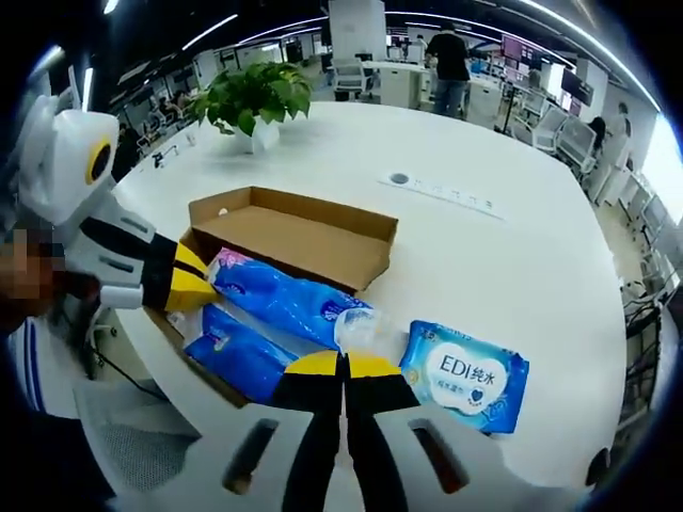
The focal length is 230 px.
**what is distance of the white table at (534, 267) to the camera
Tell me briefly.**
Estimated at 302 millimetres.

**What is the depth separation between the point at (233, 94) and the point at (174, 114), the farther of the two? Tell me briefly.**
3206 millimetres, approximately.

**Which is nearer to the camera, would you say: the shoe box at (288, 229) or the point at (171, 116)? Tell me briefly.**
That would be the shoe box at (288, 229).

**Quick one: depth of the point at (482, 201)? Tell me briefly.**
It's roughly 415 millimetres from the lens.

